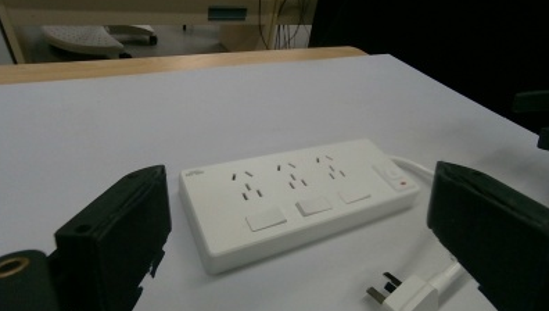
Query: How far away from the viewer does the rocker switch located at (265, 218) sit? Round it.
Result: Close to 23 cm.
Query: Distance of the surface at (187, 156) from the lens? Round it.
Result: It's about 30 cm away.
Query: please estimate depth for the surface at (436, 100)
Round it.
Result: Around 54 cm.
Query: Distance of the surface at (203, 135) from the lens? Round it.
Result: Its depth is about 33 cm.
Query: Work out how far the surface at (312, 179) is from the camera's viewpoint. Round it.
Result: 27 cm, roughly.
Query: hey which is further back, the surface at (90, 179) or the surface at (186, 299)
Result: I'd go with the surface at (90, 179).
